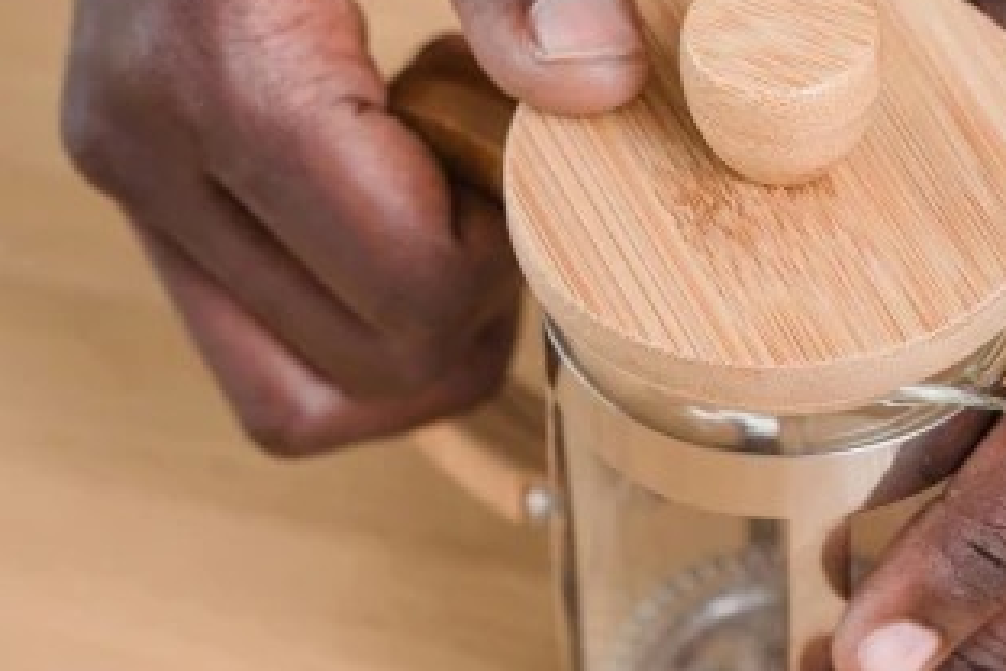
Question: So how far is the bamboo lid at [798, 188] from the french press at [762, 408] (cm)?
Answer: I get 3.6cm.

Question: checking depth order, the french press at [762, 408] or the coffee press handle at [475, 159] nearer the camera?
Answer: The french press is closer to the camera.

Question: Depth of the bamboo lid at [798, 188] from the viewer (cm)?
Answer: 52.8cm, roughly.

